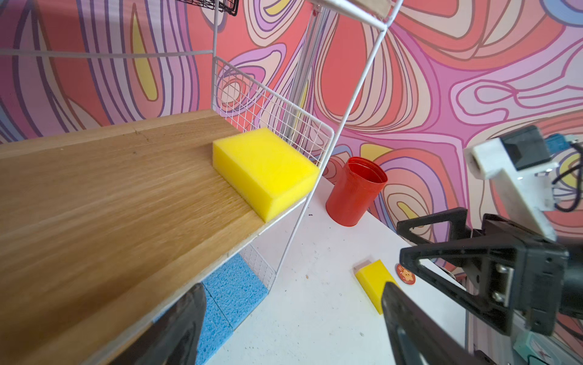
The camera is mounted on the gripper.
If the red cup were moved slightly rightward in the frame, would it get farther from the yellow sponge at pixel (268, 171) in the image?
yes
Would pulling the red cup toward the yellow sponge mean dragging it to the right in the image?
no
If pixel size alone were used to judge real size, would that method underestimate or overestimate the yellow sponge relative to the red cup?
overestimate
